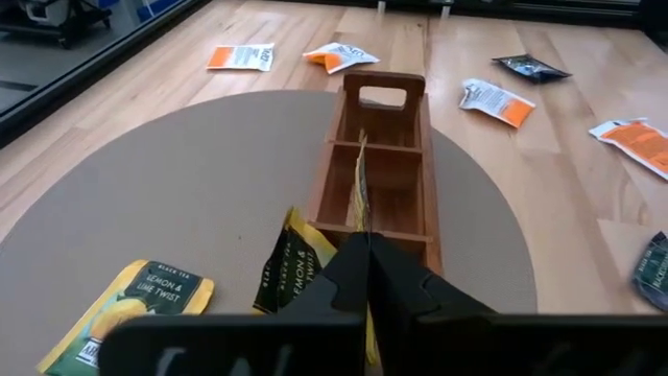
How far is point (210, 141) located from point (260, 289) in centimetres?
22.4

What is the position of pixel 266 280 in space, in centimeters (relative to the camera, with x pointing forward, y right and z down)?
(14.3, -3.0, 3.8)

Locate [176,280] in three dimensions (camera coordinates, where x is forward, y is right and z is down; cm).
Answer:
(21.8, -10.4, 5.8)

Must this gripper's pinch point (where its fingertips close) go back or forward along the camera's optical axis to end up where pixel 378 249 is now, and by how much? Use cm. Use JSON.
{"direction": "back", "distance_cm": 2.0}

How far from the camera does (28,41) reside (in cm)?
249.5

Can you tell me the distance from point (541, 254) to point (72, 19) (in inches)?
128.69

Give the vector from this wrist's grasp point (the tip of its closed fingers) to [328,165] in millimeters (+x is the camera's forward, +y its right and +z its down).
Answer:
(119, -16, -36)

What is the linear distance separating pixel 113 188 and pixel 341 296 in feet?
0.943

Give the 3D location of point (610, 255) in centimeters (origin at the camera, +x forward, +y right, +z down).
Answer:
(24.1, 19.7, 4.6)

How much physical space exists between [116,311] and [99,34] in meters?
3.189

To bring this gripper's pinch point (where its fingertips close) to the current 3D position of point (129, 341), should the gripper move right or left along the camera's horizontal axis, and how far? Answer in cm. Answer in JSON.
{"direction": "left", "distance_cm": 3.1}

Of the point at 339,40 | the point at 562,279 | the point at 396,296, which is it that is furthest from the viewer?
the point at 339,40

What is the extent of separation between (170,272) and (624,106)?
488 millimetres

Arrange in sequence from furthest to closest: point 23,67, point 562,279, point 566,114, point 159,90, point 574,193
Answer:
point 23,67 → point 159,90 → point 566,114 → point 574,193 → point 562,279

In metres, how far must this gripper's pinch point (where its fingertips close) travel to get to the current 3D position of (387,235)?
0.086

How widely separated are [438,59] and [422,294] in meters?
0.456

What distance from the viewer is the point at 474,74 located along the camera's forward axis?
427mm

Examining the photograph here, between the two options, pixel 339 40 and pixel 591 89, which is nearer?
pixel 591 89

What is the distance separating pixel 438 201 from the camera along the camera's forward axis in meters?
0.274

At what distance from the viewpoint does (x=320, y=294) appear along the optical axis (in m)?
0.066

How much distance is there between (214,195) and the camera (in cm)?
27.7

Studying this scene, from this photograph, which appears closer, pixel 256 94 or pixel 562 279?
pixel 562 279

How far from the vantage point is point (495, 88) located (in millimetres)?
388

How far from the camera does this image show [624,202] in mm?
277

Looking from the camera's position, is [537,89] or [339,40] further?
[339,40]

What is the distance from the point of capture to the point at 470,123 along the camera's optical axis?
352 mm

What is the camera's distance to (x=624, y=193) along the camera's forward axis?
11.16 inches
